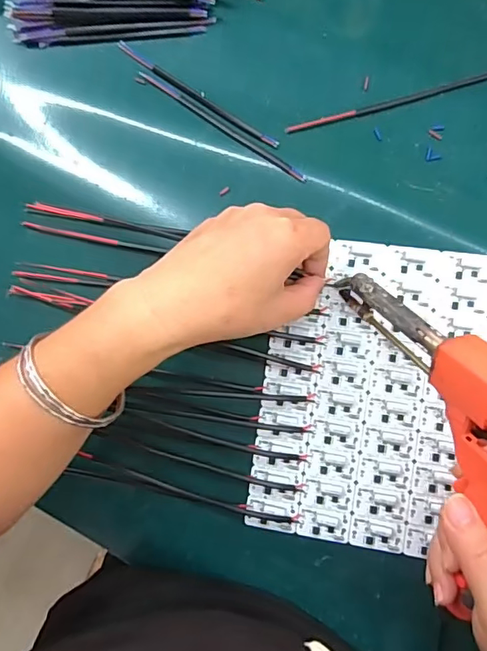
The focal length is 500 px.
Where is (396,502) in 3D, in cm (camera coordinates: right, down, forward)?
(10.1, 11.6, 32.0)

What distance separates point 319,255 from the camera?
0.315 m

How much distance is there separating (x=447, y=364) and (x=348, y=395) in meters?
0.105

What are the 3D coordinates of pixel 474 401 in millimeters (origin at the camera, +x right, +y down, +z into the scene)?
(107, 35, 223)

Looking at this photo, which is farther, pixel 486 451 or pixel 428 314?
pixel 428 314

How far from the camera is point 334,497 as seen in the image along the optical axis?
0.330 m

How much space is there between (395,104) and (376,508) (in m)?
0.271

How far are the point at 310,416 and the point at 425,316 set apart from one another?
0.332ft

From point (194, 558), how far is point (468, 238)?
0.930 ft

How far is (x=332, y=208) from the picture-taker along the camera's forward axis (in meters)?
0.337

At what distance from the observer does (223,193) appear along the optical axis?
1.160 ft

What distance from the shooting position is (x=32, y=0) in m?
0.375

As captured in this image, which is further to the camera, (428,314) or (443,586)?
(428,314)

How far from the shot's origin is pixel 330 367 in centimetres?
33.4

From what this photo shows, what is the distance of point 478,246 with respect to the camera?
1.042ft

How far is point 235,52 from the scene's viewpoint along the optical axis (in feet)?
1.183

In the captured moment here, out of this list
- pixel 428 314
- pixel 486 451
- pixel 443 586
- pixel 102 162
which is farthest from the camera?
pixel 102 162

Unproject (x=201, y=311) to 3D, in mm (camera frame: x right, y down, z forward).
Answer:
(-21, -7, 259)

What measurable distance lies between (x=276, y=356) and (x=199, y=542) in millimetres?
138

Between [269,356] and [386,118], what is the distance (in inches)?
7.12

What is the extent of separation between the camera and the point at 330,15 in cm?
34.7

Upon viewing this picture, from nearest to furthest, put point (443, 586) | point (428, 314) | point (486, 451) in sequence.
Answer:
point (486, 451) < point (443, 586) < point (428, 314)

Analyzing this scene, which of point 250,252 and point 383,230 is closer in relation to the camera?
point 250,252
